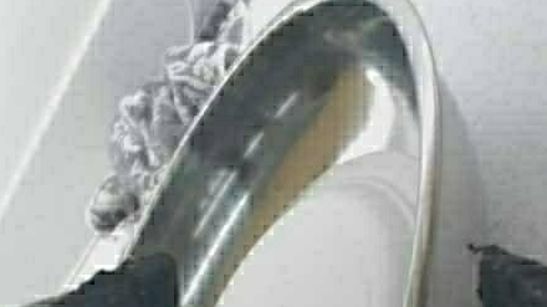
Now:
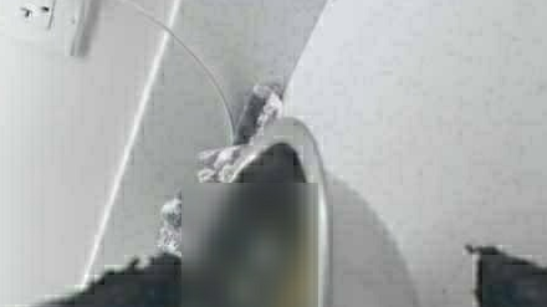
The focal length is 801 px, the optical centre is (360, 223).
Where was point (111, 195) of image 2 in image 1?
[59, 87]
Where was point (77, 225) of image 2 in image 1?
[19, 115]
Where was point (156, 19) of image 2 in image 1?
out of view
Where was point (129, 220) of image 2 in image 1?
[74, 115]
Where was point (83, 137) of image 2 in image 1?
[40, 23]
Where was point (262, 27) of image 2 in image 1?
out of view
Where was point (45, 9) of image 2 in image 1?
out of view
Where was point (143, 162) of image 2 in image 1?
[98, 55]
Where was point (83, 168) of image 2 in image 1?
[35, 55]
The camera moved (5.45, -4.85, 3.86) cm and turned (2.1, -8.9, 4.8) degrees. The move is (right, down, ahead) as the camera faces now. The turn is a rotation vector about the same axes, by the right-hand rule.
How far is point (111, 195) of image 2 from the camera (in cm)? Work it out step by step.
In image 1: (59, 87)
Lens distortion: small
With the camera's turn undone = (59, 87) rotated by (-2.1, 8.9, -4.8) degrees = (187, 142)
Parallax in x = 187 - 111 = 76 px
Pixels from centre = 187 - 360 = -173 px
Depth = (focal length × move right - pixels from centre × move ahead) / parallax = (801 × 5.45 - (-173) × 3.86) / 76 = (4365.45 - (-667.78)) / 76 = 5033.23 / 76 = 66.2 cm
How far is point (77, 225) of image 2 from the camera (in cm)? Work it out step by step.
In image 1: (19, 115)
Lens distortion: small
With the camera's turn undone = (19, 115) rotated by (-2.1, 8.9, -4.8) degrees = (153, 172)
Parallax in x = 153 - 77 = 76 px
Pixels from centre = 153 - 360 = -207 px
Depth = (focal length × move right - pixels from centre × move ahead) / parallax = (801 × 5.45 - (-207) × 3.86) / 76 = (4365.45 - (-799.02)) / 76 = 5164.47 / 76 = 68.0 cm
